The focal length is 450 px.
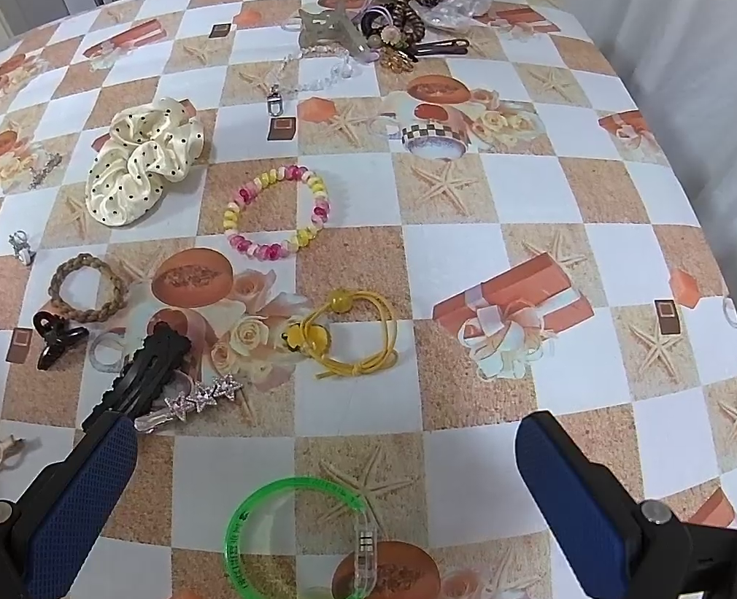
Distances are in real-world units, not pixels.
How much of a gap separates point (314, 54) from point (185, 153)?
177 millimetres

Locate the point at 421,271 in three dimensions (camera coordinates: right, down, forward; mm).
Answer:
(32, -17, 271)

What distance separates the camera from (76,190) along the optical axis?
294 mm

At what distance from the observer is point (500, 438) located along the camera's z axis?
228 millimetres

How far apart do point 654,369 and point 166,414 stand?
0.30 metres

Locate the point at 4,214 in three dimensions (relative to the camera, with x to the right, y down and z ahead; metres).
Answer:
(-0.305, -0.071, 0.283)

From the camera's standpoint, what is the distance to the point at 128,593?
7.03 inches

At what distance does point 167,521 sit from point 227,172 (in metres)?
0.23

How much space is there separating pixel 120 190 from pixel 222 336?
0.422 feet

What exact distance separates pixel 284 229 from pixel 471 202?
12.6cm

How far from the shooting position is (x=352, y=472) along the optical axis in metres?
0.22

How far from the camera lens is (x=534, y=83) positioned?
36.1 centimetres

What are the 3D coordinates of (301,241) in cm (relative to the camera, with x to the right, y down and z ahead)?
(-4.1, -3.6, 27.2)

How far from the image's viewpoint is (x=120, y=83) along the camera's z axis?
35.1 centimetres

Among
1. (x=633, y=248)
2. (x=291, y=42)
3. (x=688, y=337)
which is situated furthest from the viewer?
(x=291, y=42)

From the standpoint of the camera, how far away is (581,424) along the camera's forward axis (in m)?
0.23

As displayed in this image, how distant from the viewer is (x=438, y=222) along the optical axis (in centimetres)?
28.7

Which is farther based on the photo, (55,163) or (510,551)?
(55,163)

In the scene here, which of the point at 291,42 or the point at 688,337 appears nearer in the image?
the point at 688,337

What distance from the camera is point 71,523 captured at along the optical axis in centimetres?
6.7

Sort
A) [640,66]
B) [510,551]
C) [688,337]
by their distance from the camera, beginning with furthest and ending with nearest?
[640,66] > [688,337] > [510,551]

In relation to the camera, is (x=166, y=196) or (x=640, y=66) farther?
(x=640, y=66)

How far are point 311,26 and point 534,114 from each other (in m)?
0.22
